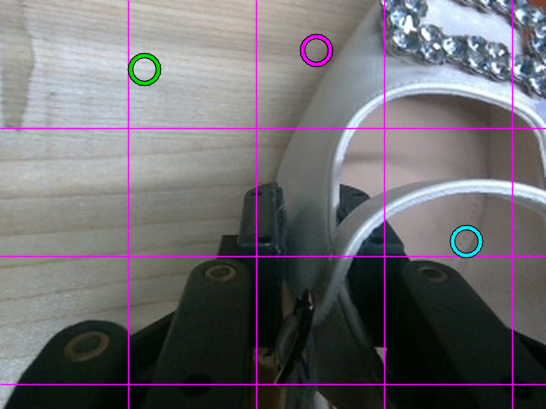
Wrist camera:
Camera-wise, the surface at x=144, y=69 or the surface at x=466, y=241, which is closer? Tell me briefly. It looks like the surface at x=144, y=69 is nearer.
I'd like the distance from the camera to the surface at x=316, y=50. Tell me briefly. Estimated at 14.5 centimetres.
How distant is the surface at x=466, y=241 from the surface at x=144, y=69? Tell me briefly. Approximately 14.1 centimetres.
